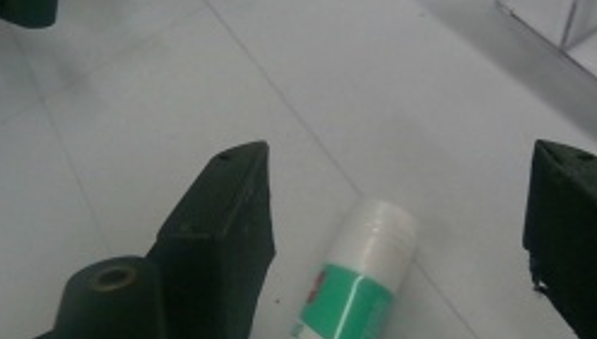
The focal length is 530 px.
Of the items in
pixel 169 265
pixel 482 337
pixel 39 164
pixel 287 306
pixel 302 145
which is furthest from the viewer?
pixel 39 164

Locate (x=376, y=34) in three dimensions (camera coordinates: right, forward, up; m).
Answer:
(0.036, 0.235, 0.062)

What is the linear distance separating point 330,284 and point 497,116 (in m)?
0.10

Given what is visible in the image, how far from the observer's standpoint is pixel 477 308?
17.1 centimetres

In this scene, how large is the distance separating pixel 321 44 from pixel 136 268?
186 mm

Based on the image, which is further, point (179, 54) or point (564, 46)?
point (179, 54)

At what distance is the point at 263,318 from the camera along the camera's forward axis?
187mm

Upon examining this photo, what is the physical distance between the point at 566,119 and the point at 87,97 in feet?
0.70

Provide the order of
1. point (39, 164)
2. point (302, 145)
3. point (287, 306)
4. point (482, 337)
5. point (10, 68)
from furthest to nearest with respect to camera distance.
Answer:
point (10, 68)
point (39, 164)
point (302, 145)
point (287, 306)
point (482, 337)

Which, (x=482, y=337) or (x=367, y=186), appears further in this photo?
(x=367, y=186)

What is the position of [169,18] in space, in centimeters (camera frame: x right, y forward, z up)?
(-6.4, 26.9, 7.7)

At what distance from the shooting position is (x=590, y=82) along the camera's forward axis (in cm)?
19.9

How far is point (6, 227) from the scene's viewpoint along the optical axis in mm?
230

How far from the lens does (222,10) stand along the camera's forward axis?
0.865 ft

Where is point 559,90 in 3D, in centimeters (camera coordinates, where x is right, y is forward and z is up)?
(10.6, 20.1, 3.2)

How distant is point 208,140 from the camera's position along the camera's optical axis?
22.8 cm

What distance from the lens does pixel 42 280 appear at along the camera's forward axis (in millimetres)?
214

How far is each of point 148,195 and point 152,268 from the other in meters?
0.16

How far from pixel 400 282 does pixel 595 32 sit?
11.6 centimetres

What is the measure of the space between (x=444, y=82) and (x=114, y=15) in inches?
6.85

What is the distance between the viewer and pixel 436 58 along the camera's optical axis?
0.22m

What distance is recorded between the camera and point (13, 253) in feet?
0.73
